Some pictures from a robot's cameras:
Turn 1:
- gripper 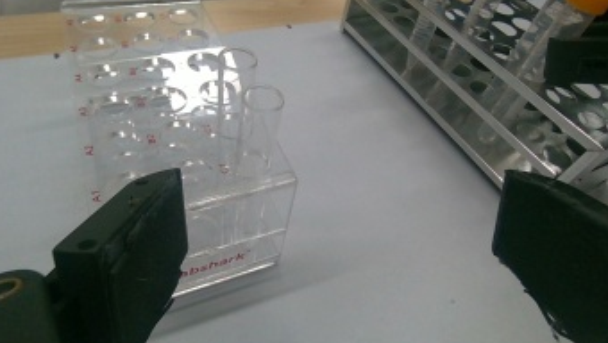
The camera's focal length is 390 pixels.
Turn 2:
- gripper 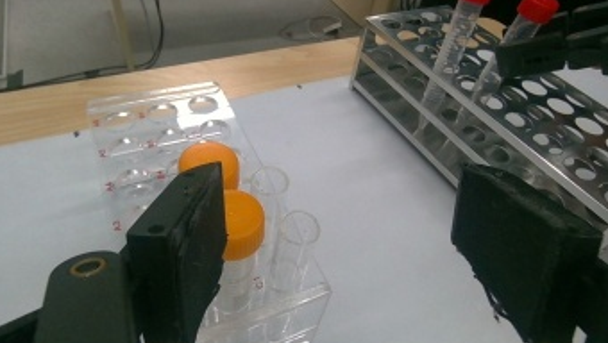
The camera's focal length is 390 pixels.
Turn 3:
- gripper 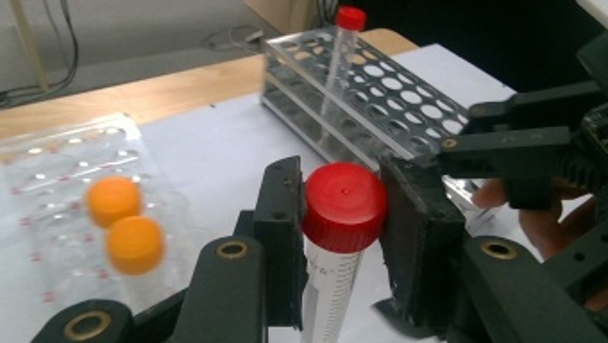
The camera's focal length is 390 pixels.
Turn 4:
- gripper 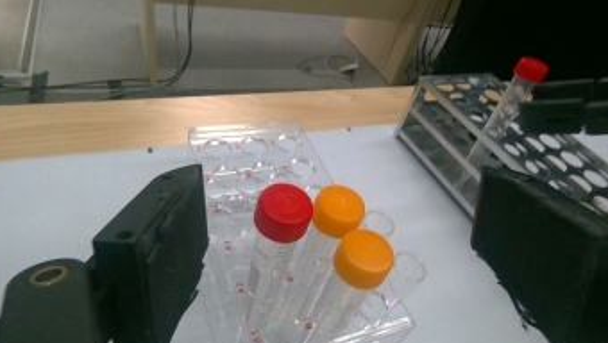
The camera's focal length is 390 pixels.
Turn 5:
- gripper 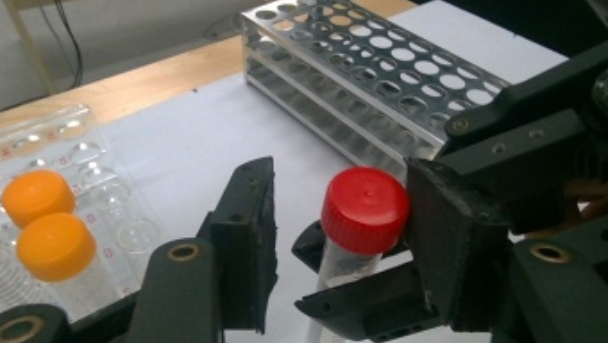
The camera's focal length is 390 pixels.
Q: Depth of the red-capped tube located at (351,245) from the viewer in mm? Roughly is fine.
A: ~96 mm
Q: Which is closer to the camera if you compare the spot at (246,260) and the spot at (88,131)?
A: The spot at (246,260)
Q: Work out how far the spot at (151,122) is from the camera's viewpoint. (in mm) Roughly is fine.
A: ~348 mm
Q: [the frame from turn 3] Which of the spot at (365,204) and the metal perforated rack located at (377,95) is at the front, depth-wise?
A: The spot at (365,204)
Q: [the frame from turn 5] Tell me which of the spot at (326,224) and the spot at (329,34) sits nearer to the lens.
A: The spot at (326,224)
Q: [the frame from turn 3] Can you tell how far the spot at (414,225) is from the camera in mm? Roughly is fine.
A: ~82 mm
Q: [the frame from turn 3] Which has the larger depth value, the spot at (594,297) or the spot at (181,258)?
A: The spot at (181,258)
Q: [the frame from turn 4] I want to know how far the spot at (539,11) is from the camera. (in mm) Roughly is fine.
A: ~1198 mm
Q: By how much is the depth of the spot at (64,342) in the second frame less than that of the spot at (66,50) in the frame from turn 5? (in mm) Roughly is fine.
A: 1614 mm
